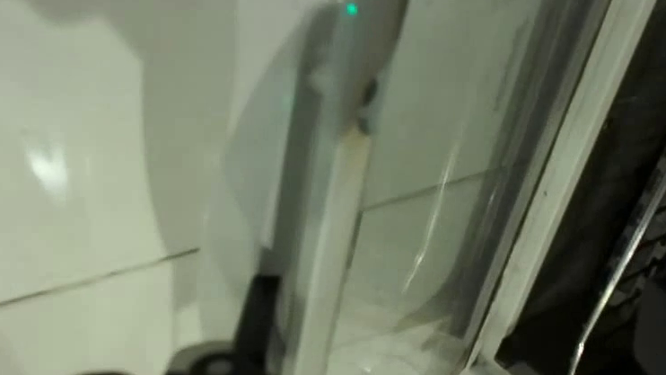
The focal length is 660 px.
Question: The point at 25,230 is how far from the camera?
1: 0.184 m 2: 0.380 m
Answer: 1

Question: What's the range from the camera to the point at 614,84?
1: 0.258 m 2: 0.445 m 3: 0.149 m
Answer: 1

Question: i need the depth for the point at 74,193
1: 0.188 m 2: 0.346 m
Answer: 1

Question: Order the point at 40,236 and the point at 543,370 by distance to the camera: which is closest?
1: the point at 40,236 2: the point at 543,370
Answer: 1

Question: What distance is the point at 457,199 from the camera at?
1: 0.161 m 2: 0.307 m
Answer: 2

